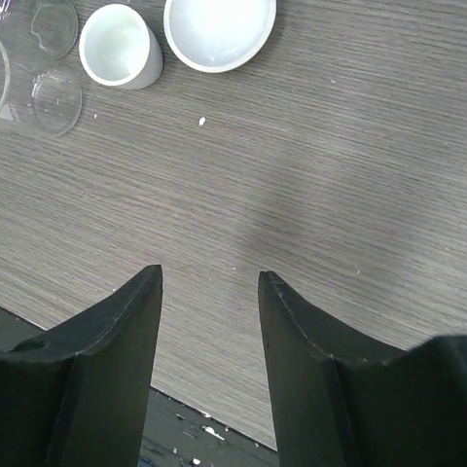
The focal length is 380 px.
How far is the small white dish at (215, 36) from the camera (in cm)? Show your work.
Real size: about 5.9 cm
Opposite edges: (166, 36), (268, 36)
Size in pixels = 268 - 166 = 102 px
Distance from the camera = focal length * real size / size in pixels = 380 * 5.9 / 102 = 22.0 cm
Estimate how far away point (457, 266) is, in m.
0.21
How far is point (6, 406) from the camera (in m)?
0.05
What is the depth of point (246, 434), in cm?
25.9
